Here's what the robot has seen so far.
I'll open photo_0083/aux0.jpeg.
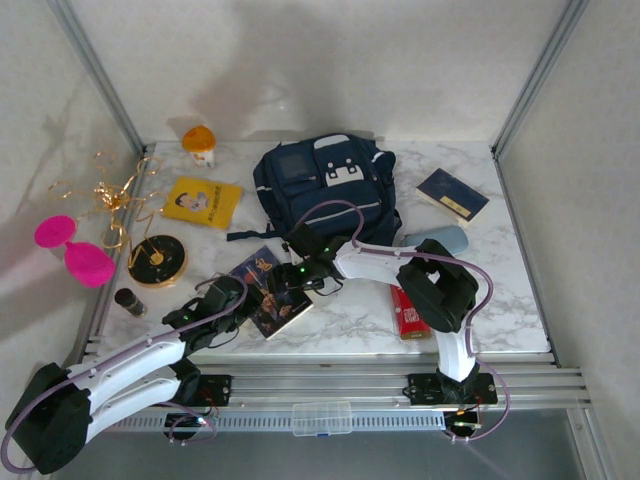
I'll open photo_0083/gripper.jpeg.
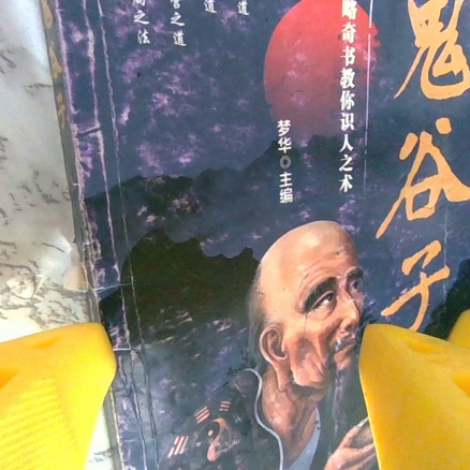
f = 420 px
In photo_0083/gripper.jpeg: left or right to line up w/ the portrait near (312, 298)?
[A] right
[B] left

A

